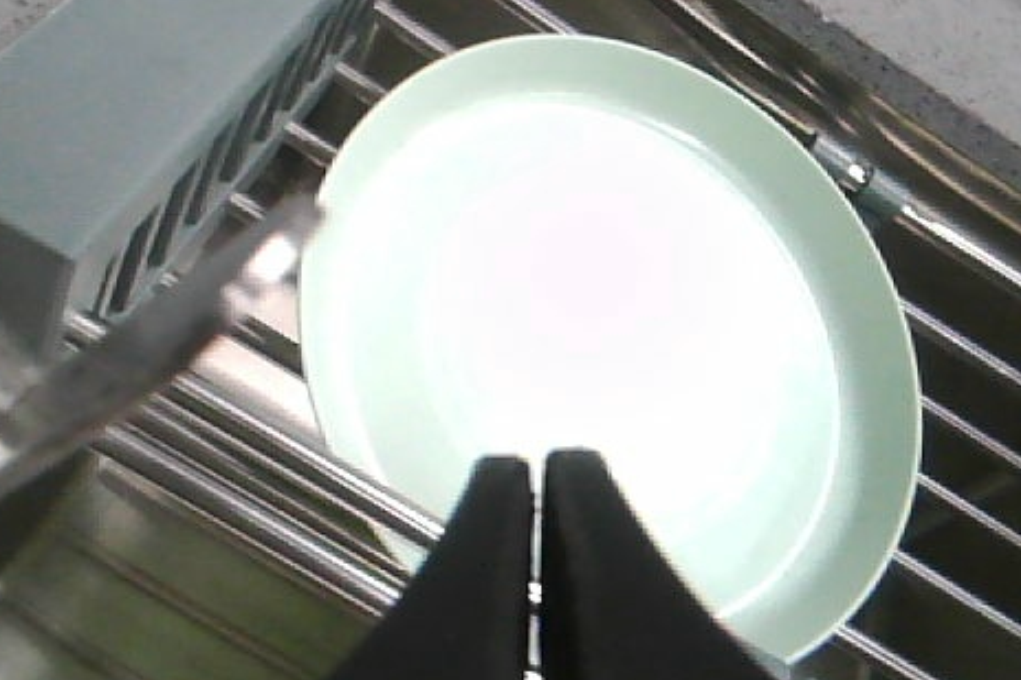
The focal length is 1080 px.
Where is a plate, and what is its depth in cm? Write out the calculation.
Position in the image: (577, 245)
Opposite edges: (323, 190), (916, 437)
Span in the image = √((916 - 323)² + (437 - 190)²) = 642 px
Physical span ≈ 18.3 cm
Depth = focal length · physical span / span in the image = 1080 · 18.3 / 642 = 30.8 cm
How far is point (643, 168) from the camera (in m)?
0.34
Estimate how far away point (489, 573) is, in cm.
8.9
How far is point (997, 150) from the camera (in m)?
0.39
